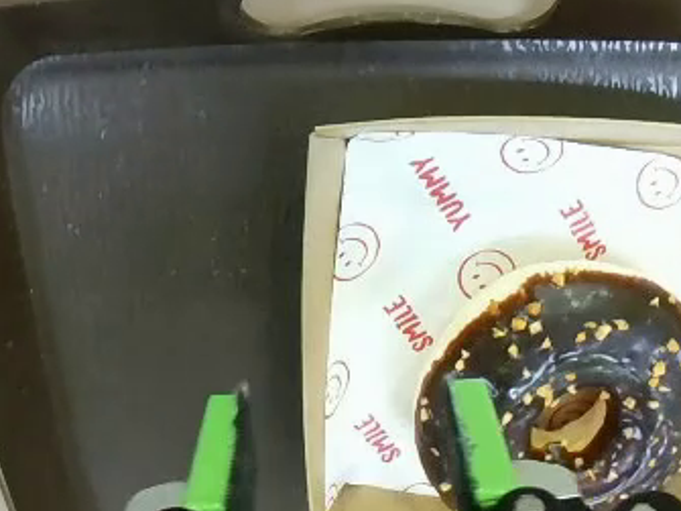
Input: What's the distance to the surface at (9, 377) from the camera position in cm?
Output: 24.0cm
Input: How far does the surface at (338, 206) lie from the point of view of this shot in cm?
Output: 18.9cm
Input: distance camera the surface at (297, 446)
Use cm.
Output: 25.7cm
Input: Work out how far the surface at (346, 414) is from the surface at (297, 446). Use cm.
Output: 5.1cm
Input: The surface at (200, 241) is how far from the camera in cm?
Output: 22.9cm
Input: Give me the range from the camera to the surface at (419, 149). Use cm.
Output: 18.2cm
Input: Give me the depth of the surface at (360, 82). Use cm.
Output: 20.8cm
